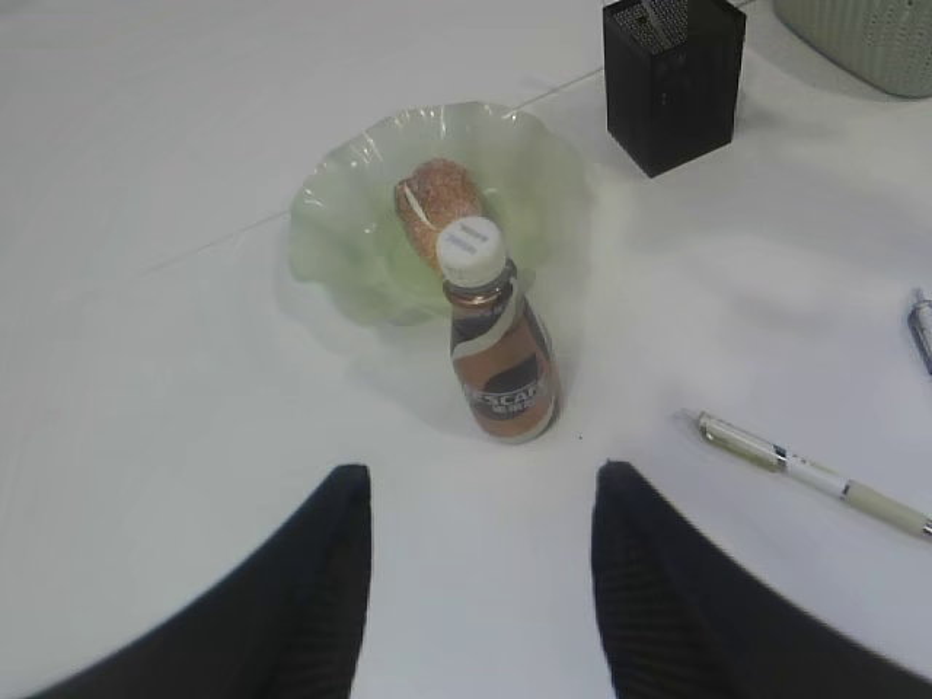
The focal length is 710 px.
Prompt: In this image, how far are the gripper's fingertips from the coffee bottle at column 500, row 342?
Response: 24.8 cm

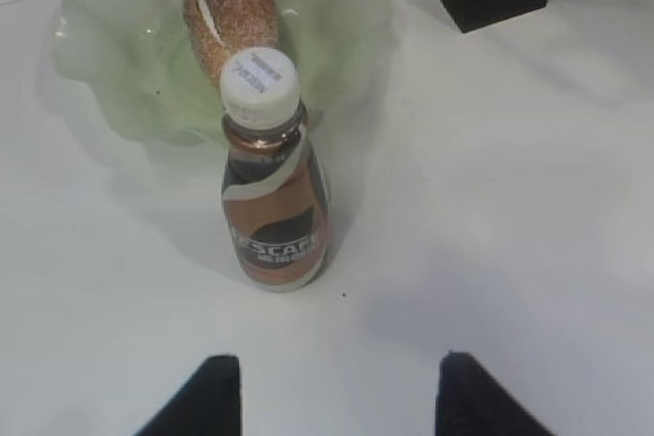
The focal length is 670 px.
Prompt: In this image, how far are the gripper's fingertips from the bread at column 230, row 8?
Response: 35.2 cm

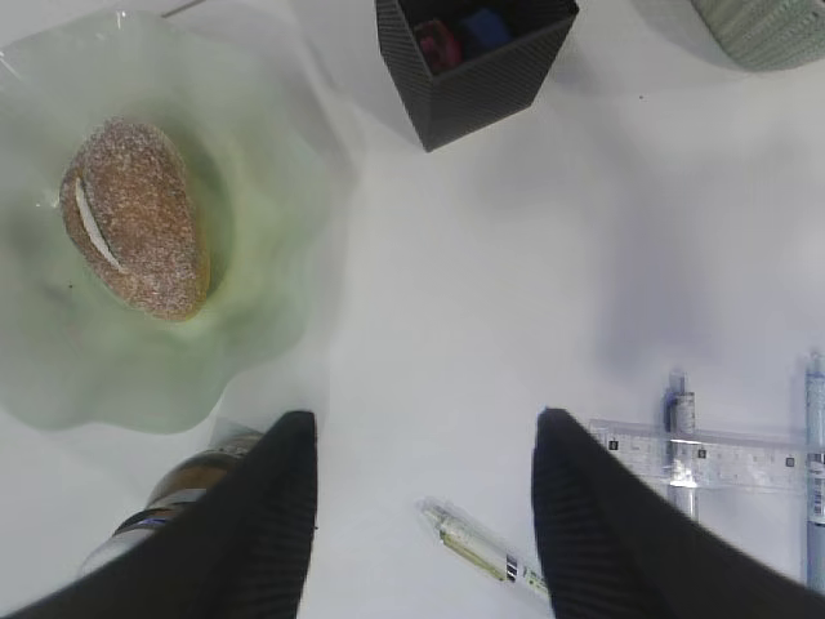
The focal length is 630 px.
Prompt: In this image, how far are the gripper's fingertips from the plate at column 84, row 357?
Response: 29.9 cm

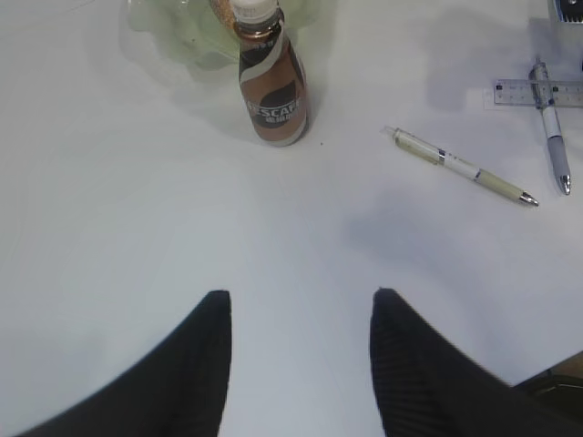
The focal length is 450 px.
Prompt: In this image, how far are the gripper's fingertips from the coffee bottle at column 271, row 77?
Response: 26.8 cm

